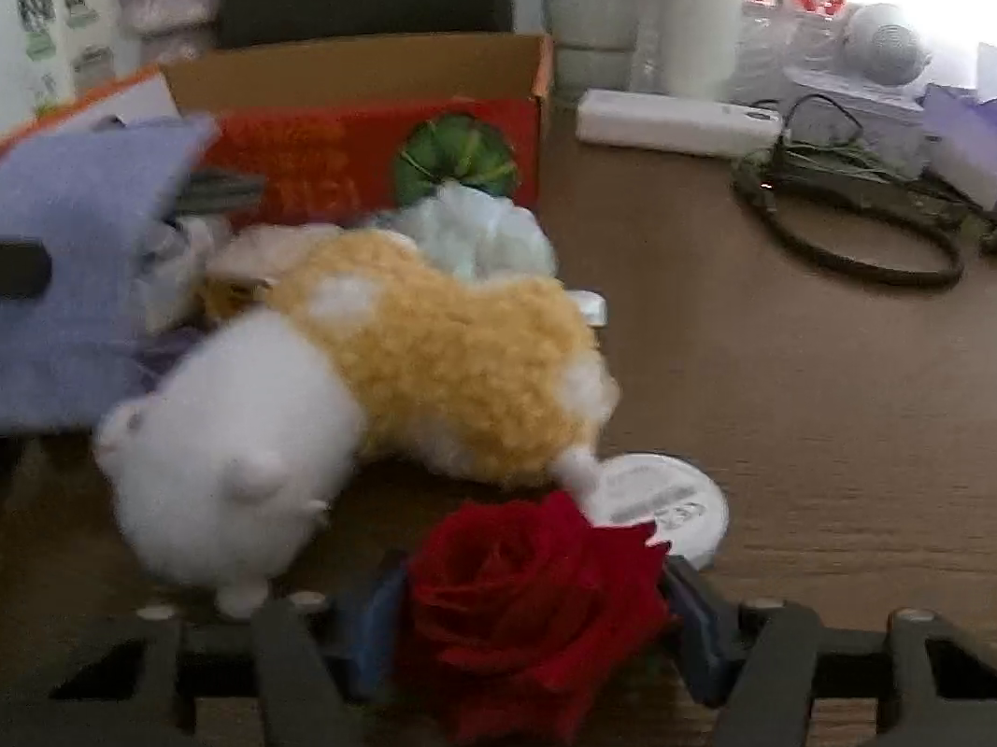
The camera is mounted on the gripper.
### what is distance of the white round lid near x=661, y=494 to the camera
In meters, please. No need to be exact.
Approx. 0.19 meters.

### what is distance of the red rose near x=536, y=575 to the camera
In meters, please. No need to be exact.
Approx. 0.11 meters.

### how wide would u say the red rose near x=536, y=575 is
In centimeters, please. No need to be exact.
Approx. 4 centimeters.

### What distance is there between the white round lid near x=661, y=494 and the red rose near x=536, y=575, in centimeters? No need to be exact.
Approx. 8 centimeters.

